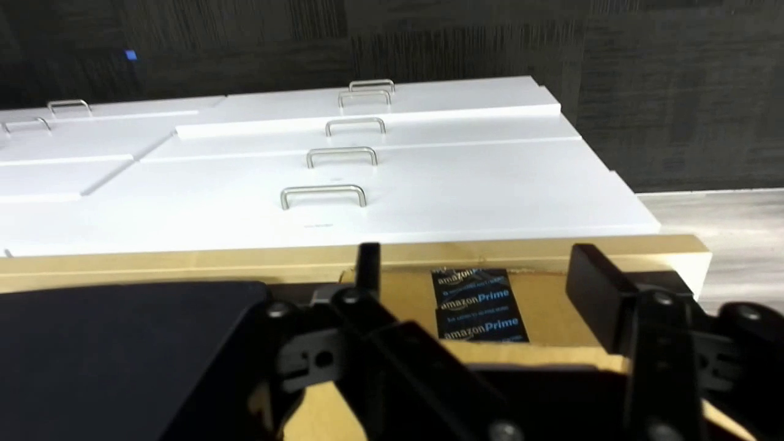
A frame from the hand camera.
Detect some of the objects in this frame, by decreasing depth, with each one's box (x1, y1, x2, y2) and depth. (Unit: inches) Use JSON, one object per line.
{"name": "white drawer cabinet", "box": [0, 96, 225, 123], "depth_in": 45.0}
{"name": "white drawer cabinet", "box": [177, 77, 560, 138], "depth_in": 38.8}
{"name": "white drawer cabinet", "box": [0, 116, 190, 166], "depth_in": 36.5}
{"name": "white drawer cabinet", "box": [143, 115, 581, 161], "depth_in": 31.9}
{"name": "white drawer cabinet", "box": [0, 160, 129, 224], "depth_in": 28.9}
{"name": "white drawer cabinet", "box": [9, 141, 658, 256], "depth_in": 23.0}
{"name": "cardboard box", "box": [341, 269, 599, 347], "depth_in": 14.6}

